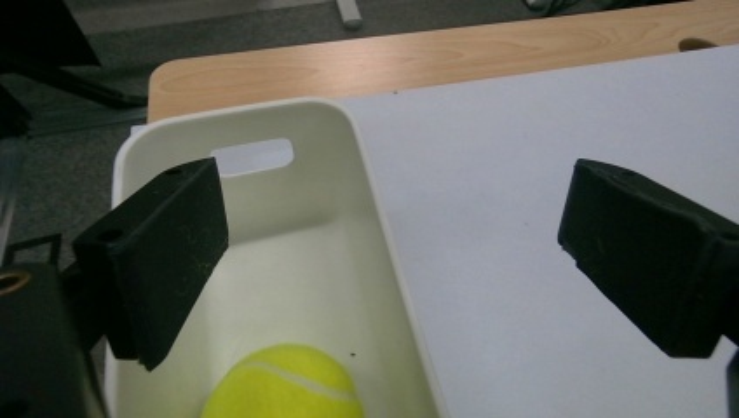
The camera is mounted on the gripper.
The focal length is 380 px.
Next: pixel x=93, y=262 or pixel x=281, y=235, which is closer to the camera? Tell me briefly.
Pixel x=93, y=262.
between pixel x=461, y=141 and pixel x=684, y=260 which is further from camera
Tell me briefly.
Pixel x=461, y=141 is farther.
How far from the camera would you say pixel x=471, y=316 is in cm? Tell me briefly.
It's 22.3 centimetres away.
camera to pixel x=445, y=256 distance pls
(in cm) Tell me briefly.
24.2 centimetres, roughly.
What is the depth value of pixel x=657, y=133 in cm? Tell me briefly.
Close to 30.7 centimetres.
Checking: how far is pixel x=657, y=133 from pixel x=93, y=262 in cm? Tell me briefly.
That's roughly 38.0 centimetres.
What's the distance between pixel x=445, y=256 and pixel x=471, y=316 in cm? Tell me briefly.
Roughly 4.0 centimetres.
